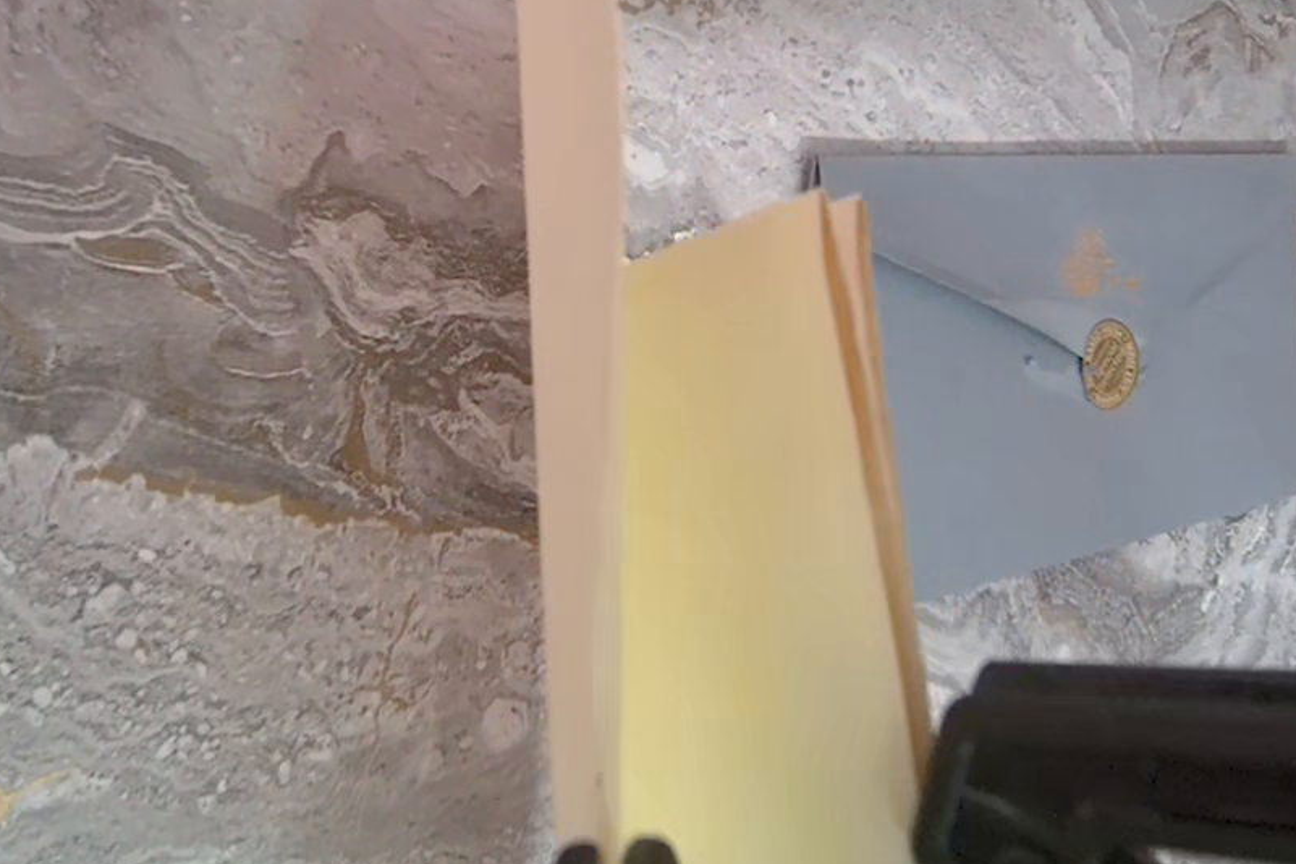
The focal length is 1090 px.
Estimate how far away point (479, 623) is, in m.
0.22
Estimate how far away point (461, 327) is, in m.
0.22
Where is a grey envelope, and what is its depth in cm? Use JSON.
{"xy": [1023, 246], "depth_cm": 30.3}
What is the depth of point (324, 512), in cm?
20.6
